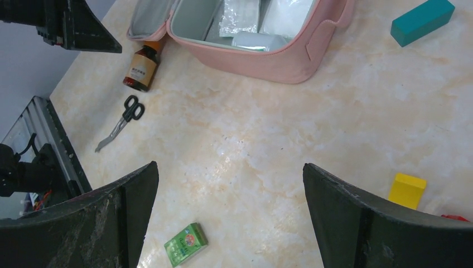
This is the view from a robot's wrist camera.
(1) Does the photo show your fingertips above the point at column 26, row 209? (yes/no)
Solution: Yes.
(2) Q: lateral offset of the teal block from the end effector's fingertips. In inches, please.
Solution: 8.5 inches right.
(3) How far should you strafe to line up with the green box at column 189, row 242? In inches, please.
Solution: 2.4 inches left.
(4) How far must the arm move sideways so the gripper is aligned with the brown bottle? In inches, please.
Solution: 6.5 inches left.
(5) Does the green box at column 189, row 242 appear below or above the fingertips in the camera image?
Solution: Below.
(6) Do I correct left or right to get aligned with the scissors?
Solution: Left.
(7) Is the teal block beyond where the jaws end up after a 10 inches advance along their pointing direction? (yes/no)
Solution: No.
